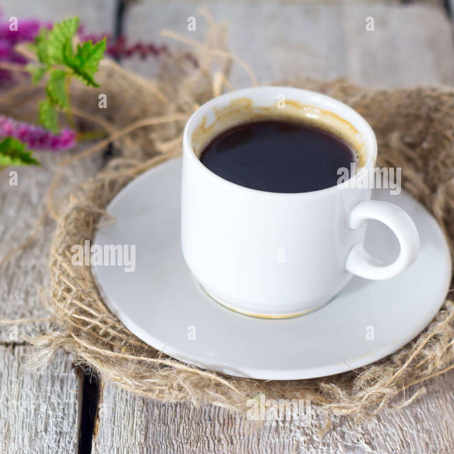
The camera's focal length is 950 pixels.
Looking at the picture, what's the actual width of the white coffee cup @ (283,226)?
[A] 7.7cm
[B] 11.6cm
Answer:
[A]
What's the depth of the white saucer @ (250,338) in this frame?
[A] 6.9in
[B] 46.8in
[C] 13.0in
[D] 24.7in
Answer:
[C]
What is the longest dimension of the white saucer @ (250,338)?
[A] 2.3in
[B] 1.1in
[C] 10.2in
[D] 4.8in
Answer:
[D]
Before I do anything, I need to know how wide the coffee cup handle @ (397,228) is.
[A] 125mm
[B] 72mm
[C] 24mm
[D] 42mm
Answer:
[C]
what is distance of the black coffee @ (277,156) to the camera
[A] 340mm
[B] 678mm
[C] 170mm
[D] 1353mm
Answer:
[A]
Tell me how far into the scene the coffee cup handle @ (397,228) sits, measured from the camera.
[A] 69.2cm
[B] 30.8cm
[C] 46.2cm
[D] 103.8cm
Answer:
[B]
